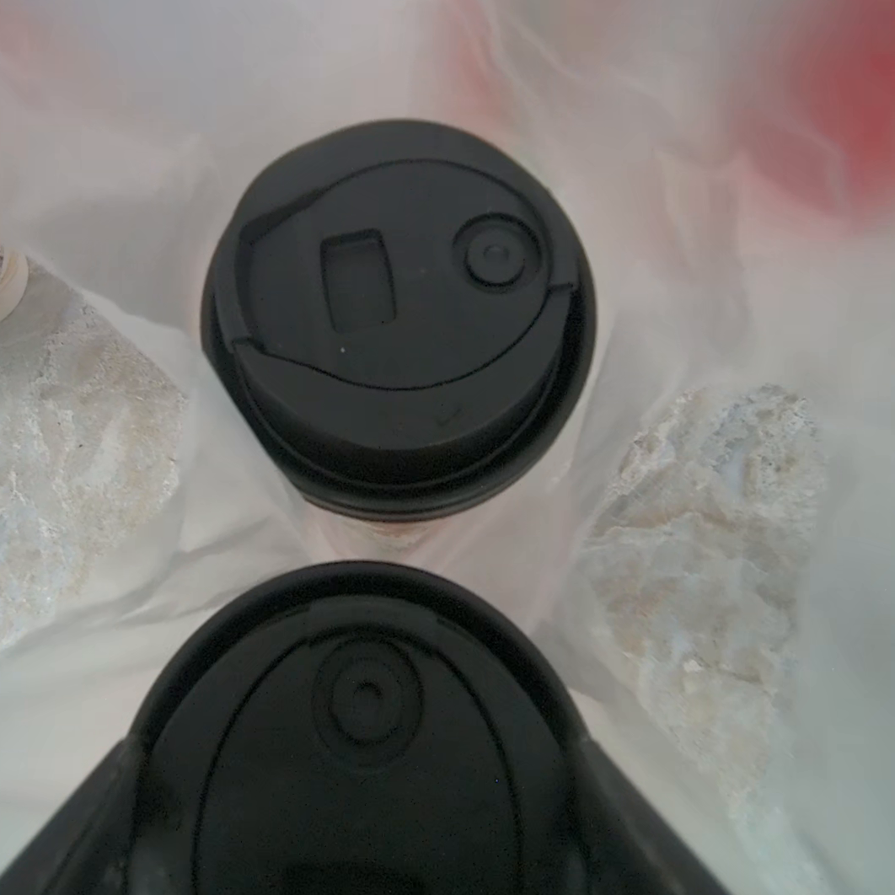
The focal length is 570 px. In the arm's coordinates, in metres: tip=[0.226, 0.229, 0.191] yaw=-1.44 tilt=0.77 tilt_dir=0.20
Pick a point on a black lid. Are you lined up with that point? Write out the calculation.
Black lid: at (363, 215)
Where the gripper would land if it went straight down: (373, 772)
Error right in the image: about -0.003 m
Error up in the image: about 0.102 m
Image right, in the arm's axes = (cos(yaw), sin(yaw)) = (cos(-1.44), sin(-1.44)) = (0.130, -0.991)
Image up, in the arm's axes = (-sin(yaw), cos(yaw)) = (0.991, 0.130)
Move = error right * image right + error up * image up = -0.003 * (0.130, -0.991) + 0.102 * (0.991, 0.130) = (0.101, 0.016) m
Target = tip + move = (0.226, 0.229) + (0.101, 0.016) = (0.327, 0.245) m
Length of the move = sqrt(0.101^2 + 0.016^2) = 0.102 m
Lined up (within 0.02 m)? 0.102 >= 0.02, so no
